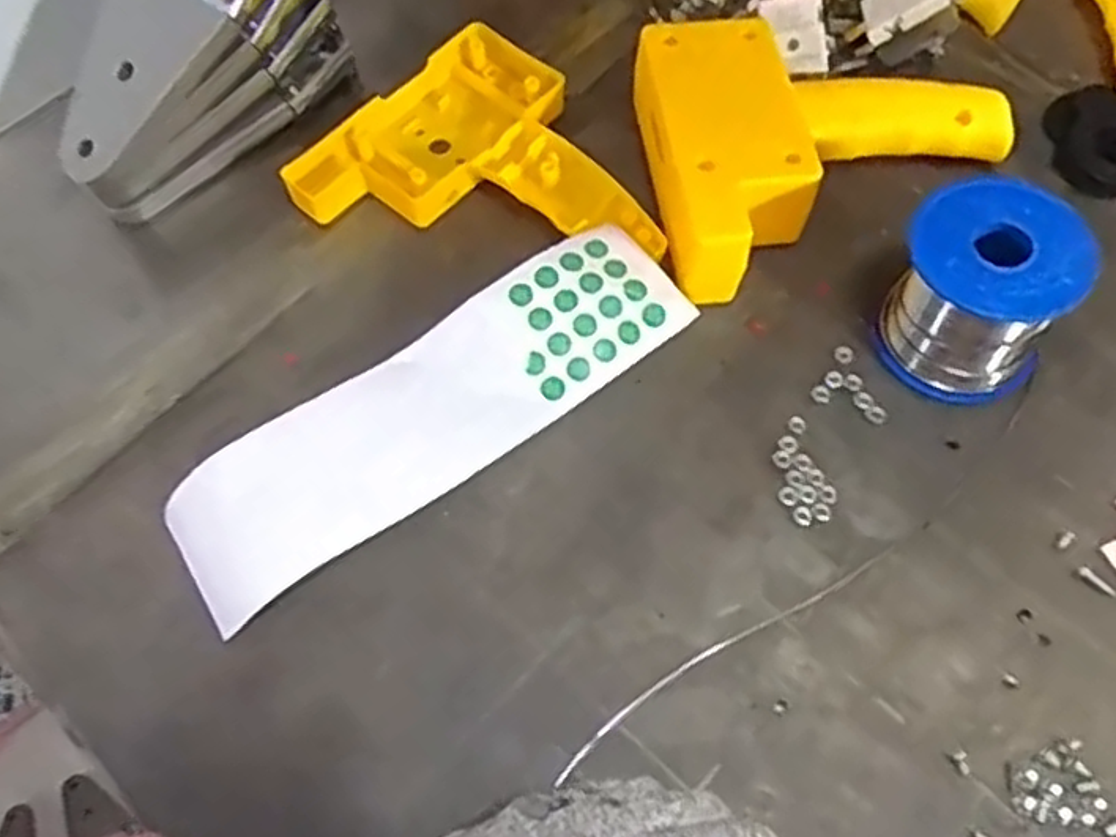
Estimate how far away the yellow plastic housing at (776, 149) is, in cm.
41.4
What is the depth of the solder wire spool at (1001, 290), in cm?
36.6
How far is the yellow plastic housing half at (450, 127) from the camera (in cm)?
42.6
